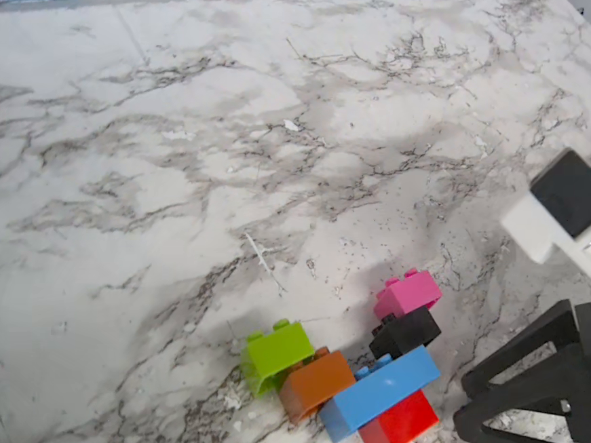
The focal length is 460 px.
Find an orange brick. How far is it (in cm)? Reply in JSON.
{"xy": [323, 376], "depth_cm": 23.8}
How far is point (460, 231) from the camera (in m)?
0.36
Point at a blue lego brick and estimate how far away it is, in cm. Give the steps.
Position in the image: (400, 376)
Edge pixels: (323, 423), (429, 354)
Apparent size = √((429 - 323)² + (423 - 354)²) = 126 px
Actual size ≈ 6.8 cm
Depth = focal length · actual size / apparent size = 460 · 6.8 / 126 = 24.8 cm
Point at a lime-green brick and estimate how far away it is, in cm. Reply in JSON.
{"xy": [273, 351], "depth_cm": 23.7}
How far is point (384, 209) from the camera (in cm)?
34.9
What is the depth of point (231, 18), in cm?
39.3
